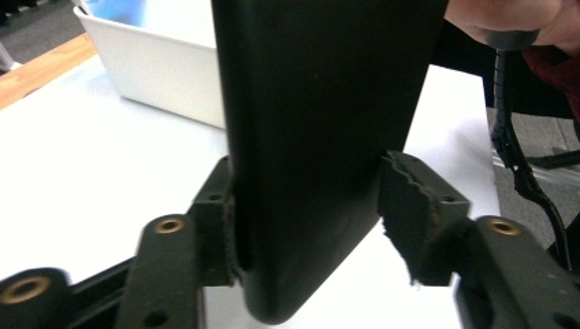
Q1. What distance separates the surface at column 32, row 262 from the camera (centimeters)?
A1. 20.9 cm

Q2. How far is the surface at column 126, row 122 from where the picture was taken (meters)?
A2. 0.310 m

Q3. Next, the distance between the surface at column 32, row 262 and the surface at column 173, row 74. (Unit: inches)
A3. 7.1 in

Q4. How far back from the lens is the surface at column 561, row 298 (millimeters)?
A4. 49 mm

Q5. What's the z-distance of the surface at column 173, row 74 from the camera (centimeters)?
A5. 27.3 cm

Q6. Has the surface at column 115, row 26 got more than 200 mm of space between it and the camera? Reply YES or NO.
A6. YES

